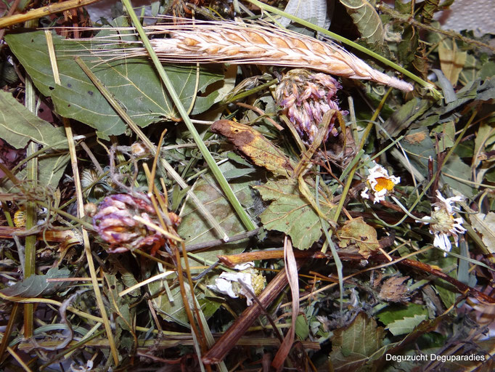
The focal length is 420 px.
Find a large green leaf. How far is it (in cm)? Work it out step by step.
Position in the image: (113, 76)
Opposite edges: (10, 47), (212, 104)
Span in pixels = sqrt((212 - 10)^2 + (104 - 47)^2) = 210 px
Real span ≈ 6.3 cm
Distance from the camera = focal length * real span / span in pixels = 420 * 6.3 / 210 = 12.6 cm
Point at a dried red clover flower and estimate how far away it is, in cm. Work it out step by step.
Position in the image: (128, 227)
Opposite edges: (95, 214), (170, 242)
Span in pixels = sqrt((170 - 95)^2 + (242 - 214)^2) = 80 px
Real span ≈ 2.0 cm
Distance from the camera = focal length * real span / span in pixels = 420 * 2.0 / 80 = 10.5 cm
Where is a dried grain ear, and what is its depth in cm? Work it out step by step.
Position in the image: (255, 50)
Opposite edges: (91, 39), (411, 85)
Span in pixels = sqrt((411 - 91)^2 + (85 - 39)^2) = 323 px
Real span ≈ 9.5 cm
Distance from the camera = focal length * real span / span in pixels = 420 * 9.5 / 323 = 12.4 cm
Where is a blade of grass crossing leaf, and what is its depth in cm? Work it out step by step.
Position in the image: (80, 208)
Opposite edges: (48, 31), (115, 362)
Span in pixels = sqrt((115 - 48)^2 + (362 - 31)^2) = 338 px
Real span ≈ 10.3 cm
Distance from the camera = focal length * real span / span in pixels = 420 * 10.3 / 338 = 12.8 cm
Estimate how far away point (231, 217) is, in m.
0.131
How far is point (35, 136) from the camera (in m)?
0.130
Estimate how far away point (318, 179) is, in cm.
12.7
